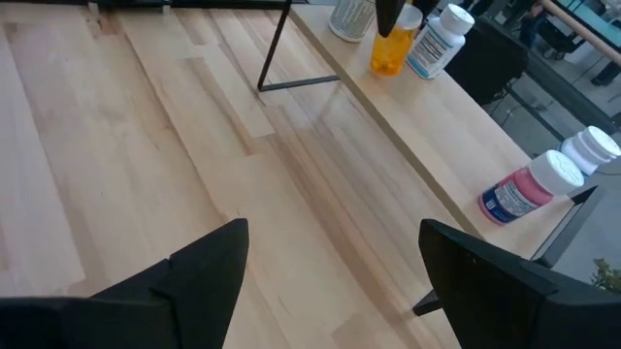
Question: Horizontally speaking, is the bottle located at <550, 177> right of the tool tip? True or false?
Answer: true

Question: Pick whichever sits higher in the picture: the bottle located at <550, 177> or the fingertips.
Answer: The bottle located at <550, 177>.

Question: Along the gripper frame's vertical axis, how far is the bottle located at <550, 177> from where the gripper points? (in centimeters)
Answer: Down 3.8 centimeters.

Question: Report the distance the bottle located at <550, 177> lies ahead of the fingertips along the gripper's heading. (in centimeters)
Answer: About 15.2 centimeters.

